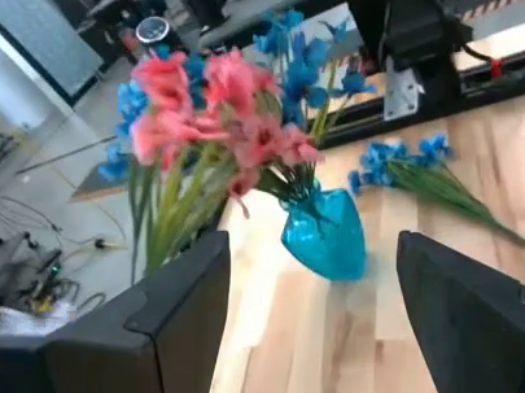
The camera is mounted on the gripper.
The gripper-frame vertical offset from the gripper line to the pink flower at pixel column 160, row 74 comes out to 26mm up.
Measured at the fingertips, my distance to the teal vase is 331mm.
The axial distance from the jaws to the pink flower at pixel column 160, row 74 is 158mm.
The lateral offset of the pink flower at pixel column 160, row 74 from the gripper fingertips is 80mm to the left.
